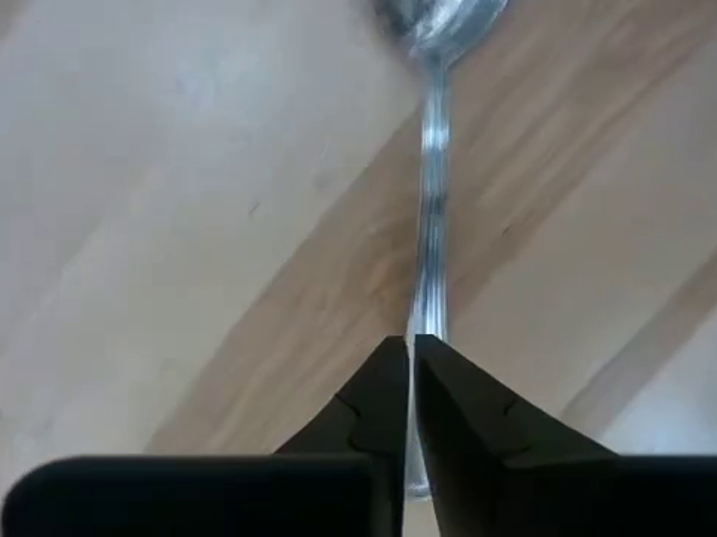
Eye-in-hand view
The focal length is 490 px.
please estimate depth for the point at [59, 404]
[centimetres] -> 13.8 centimetres
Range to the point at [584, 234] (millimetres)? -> 134 millimetres
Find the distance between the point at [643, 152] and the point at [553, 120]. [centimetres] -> 2.7 centimetres
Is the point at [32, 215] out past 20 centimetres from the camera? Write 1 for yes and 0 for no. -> 0
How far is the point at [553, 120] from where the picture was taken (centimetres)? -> 12.8 centimetres
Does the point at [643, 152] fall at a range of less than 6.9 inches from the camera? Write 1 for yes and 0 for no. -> 1
